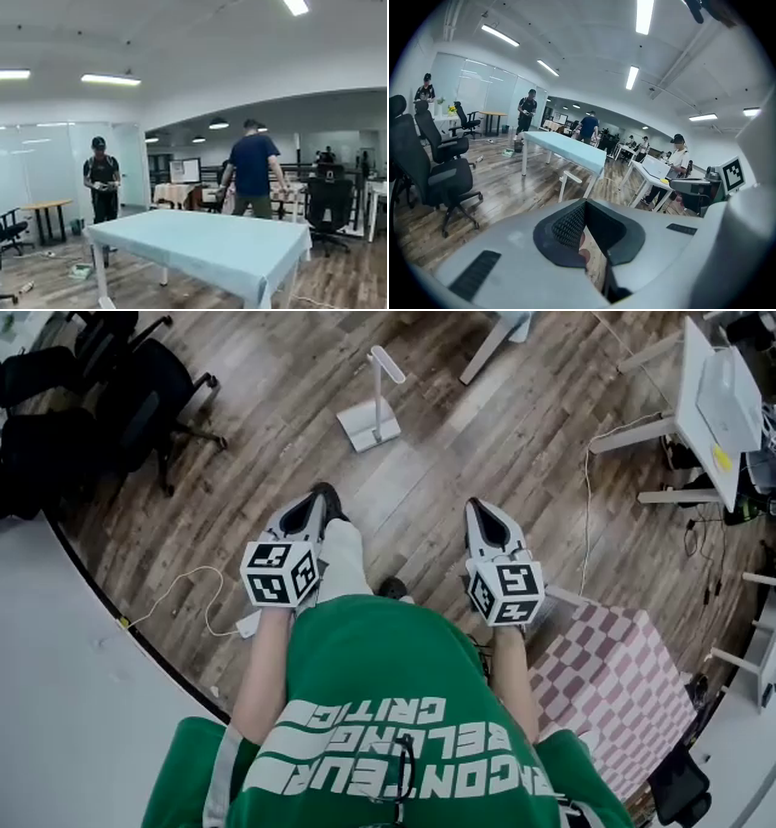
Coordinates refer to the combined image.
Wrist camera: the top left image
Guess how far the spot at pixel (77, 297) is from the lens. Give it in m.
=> approx. 1.478 m
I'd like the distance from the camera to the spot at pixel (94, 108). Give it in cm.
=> approx. 474.0 cm
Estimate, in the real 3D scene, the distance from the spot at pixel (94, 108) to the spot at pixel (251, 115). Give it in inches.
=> approx. 162.0 in
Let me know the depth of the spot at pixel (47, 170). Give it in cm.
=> approx. 363.6 cm
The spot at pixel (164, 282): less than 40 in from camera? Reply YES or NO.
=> NO
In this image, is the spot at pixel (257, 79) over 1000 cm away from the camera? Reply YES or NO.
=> NO
